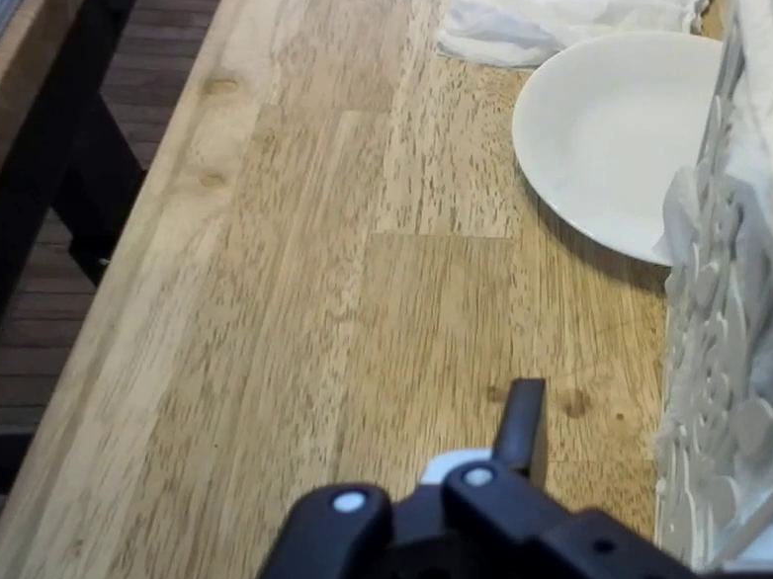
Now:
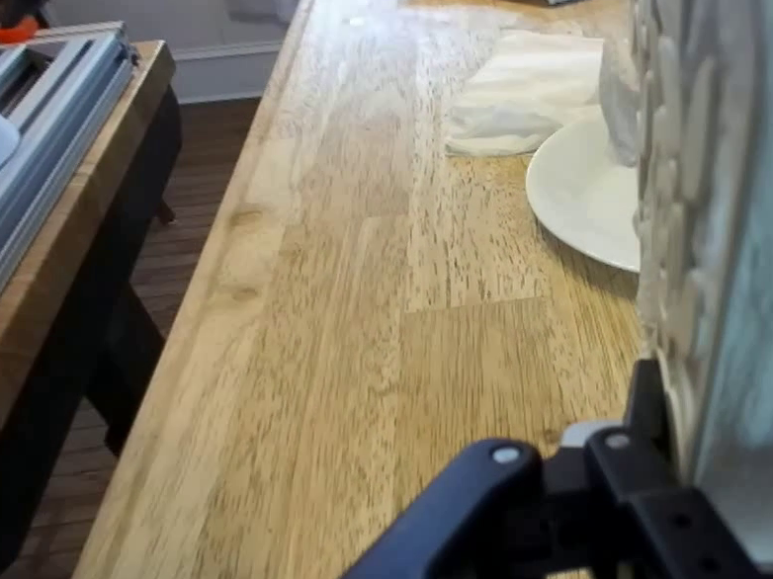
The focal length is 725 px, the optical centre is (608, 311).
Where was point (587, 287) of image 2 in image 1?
[555, 237]
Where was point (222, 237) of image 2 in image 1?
[195, 104]
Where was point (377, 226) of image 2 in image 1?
[356, 123]
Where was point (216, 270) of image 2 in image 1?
[186, 144]
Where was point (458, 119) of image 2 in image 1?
[456, 12]
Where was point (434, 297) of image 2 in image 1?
[404, 219]
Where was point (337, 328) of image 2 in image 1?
[302, 237]
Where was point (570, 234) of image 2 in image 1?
[550, 178]
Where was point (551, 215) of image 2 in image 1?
[527, 156]
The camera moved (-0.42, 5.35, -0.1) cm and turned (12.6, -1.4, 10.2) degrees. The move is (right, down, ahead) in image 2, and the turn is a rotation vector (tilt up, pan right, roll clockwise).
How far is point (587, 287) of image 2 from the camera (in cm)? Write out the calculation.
Match in image 1: (555, 237)
Lens distortion: small
With the camera's turn undone = (555, 237) rotated by (-12.6, 1.4, -10.2) degrees = (575, 405)
Disparity in y = 405 - 287 = 118 px
Pixels from centre = 405 - 311 = 94 px
Depth = (focal length * move down - pixels from centre * move ahead) / disparity = (725 * 5.35 - 94 * (-0.1)) / 118 = (3878.75 - (-9.4)) / 118 = 3888.15 / 118 = 33.0 cm
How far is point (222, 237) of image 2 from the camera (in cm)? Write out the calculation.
Match in image 1: (195, 104)
Lens distortion: small
With the camera's turn undone = (195, 104) rotated by (-12.6, 1.4, -10.2) degrees = (214, 340)
Disparity in y = 340 - 237 = 103 px
Pixels from centre = 340 - 311 = 29 px
Depth = (focal length * move down - pixels from centre * move ahead) / disparity = (725 * 5.35 - 29 * (-0.1)) / 103 = (3878.75 - (-2.9)) / 103 = 3881.65 / 103 = 37.7 cm
